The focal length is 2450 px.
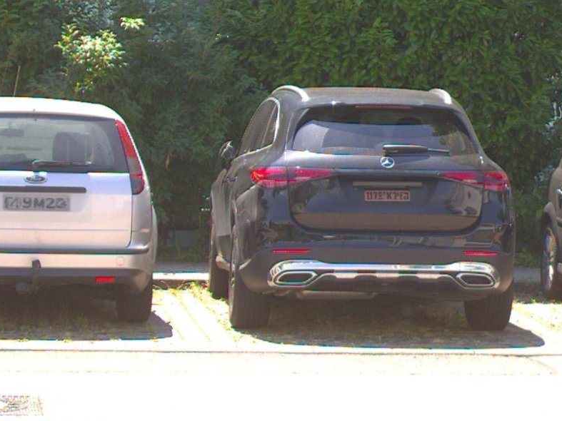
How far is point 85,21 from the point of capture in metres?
22.1

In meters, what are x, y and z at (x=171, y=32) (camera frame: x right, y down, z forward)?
(-0.96, -1.56, 21.56)

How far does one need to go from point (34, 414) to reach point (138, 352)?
2645 mm

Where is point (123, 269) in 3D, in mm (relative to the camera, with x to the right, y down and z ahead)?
(-1013, 376, 15886)

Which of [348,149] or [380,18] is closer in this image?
[348,149]

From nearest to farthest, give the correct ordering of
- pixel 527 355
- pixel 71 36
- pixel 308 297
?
pixel 527 355, pixel 308 297, pixel 71 36

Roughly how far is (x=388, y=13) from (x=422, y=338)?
6256 mm

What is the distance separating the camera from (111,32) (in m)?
22.4

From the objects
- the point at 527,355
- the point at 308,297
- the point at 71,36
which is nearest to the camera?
the point at 527,355

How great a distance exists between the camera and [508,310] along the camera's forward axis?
1635 cm

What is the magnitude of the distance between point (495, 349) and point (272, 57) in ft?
23.8

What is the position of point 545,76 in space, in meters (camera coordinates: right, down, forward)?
(2.42, -1.22, 22.36)

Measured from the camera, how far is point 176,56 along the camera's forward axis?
21.7 meters

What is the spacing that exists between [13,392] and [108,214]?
302 centimetres

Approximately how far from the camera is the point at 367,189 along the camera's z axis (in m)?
15.3

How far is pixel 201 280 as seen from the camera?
64.9ft

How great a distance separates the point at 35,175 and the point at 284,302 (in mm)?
1856

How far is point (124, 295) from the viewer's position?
652 inches

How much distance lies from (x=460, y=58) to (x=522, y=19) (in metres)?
0.67

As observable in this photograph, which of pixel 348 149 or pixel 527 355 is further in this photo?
pixel 348 149

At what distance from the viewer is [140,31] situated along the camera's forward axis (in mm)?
21634

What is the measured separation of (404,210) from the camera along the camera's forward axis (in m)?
15.7
